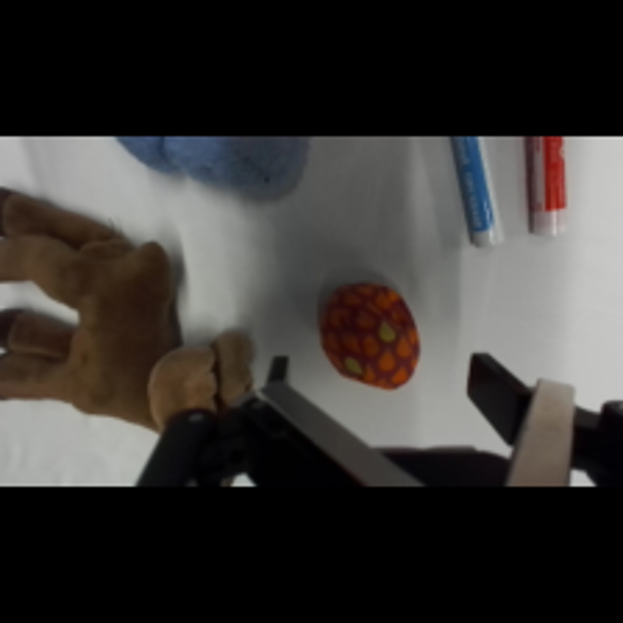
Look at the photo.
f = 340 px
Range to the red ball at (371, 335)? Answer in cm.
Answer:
19.9
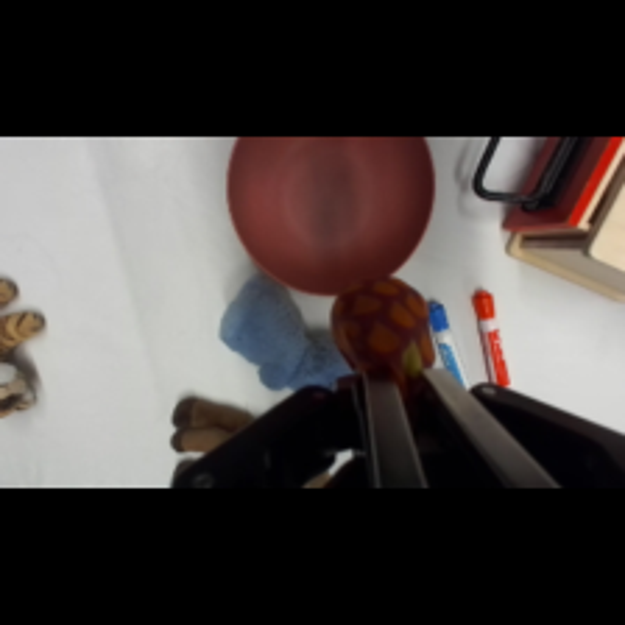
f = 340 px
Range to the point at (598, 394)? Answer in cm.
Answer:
39.3
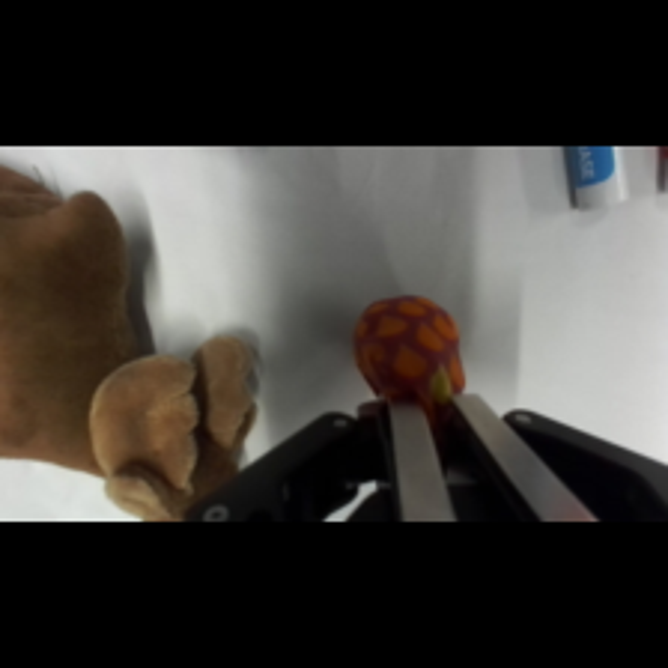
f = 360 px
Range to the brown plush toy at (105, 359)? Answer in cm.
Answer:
14.9
